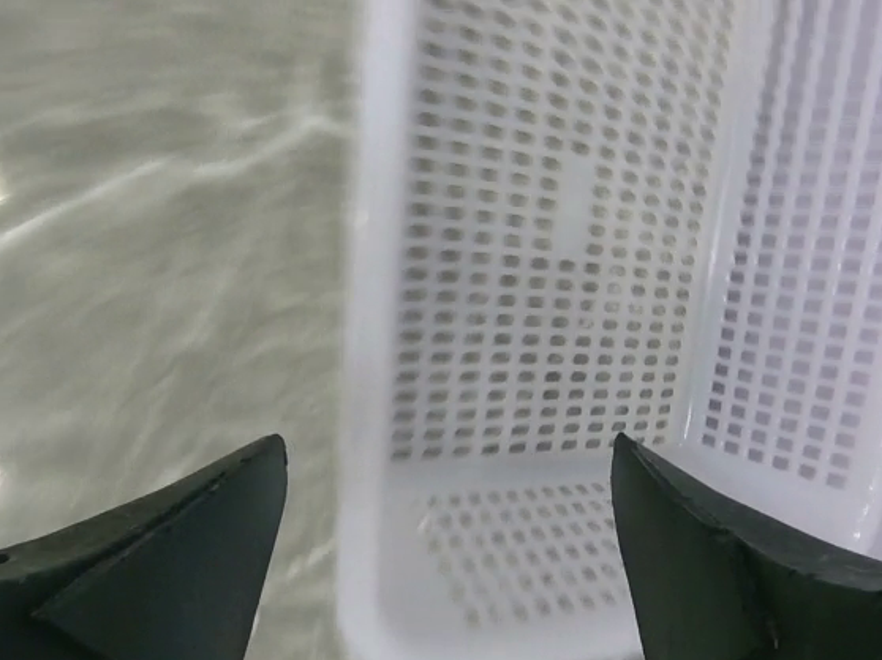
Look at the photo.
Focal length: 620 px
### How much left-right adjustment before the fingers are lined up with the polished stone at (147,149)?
11.3 cm to the left, more or less.

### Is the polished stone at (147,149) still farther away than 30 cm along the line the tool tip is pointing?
Nope

